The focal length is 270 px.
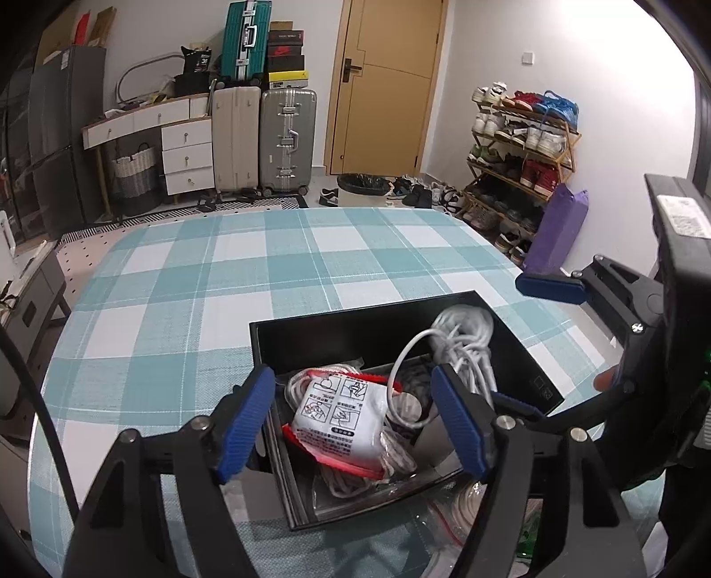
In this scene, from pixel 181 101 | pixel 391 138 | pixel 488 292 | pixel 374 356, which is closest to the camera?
pixel 374 356

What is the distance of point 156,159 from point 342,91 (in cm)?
147.8

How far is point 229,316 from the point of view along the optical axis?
0.254 m

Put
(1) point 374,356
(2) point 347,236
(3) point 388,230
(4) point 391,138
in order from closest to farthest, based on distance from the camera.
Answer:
1. (1) point 374,356
2. (2) point 347,236
3. (3) point 388,230
4. (4) point 391,138

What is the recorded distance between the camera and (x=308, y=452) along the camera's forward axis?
0.425 feet

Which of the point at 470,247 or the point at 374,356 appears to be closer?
the point at 374,356

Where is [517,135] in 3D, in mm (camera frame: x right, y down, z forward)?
(870, -851, 1070)

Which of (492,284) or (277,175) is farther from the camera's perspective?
(277,175)

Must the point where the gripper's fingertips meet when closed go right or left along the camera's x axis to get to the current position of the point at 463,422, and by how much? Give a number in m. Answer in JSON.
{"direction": "right", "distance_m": 0.036}

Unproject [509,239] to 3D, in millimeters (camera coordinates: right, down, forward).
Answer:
(914, -331, 1394)

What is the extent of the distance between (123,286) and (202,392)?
0.211 m

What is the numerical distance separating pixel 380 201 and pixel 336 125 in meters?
1.256

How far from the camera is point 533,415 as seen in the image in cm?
9.9

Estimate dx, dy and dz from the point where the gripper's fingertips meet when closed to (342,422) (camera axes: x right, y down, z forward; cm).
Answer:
(-0.6, 3.4, 0.7)

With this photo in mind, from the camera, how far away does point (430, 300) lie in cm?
19.5

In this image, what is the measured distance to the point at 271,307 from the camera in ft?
0.894

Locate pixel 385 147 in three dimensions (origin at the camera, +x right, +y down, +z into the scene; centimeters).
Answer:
(27.5, -131.1, 215.2)

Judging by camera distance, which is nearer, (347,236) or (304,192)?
(347,236)

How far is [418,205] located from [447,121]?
3.308 feet

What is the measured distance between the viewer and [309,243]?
0.384 meters

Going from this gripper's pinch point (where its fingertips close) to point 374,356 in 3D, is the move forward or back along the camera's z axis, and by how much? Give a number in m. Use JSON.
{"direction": "forward", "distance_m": 0.086}

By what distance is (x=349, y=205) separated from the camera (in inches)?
45.76

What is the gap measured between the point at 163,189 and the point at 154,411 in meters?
1.948

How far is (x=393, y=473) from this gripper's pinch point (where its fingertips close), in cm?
7.5

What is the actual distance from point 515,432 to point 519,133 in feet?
5.174

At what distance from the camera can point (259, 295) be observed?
0.285 metres

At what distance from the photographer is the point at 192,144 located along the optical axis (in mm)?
1274
